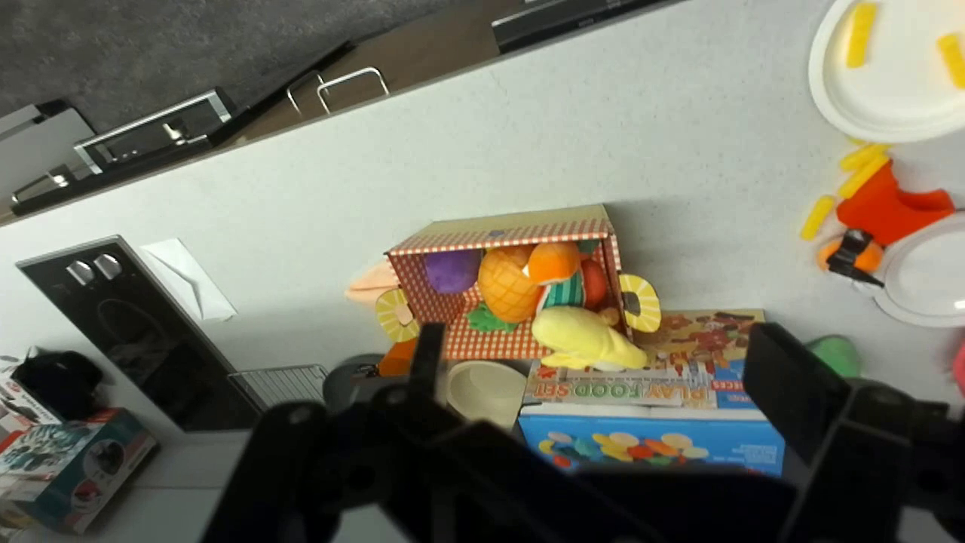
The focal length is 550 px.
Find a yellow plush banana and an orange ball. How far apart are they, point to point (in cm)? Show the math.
Yellow plush banana: pixel (584, 338), depth: about 60.4 cm
Orange ball: pixel (554, 261), depth: about 59.4 cm
Gap in the image plane: about 9.0 cm
Depth gap = 60.4 - 59.4 = 1.0 cm
Total distance = sqrt(gap in the image plane^2 + depth gap^2) = sqrt(9.0^2 + 1.0^2) = 9.1 cm
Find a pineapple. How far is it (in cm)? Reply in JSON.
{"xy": [507, 282], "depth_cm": 63.4}
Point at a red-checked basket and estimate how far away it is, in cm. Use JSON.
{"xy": [497, 229], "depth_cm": 65.2}
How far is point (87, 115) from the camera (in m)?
2.052
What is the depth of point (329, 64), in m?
1.294
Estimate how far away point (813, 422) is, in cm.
12.7
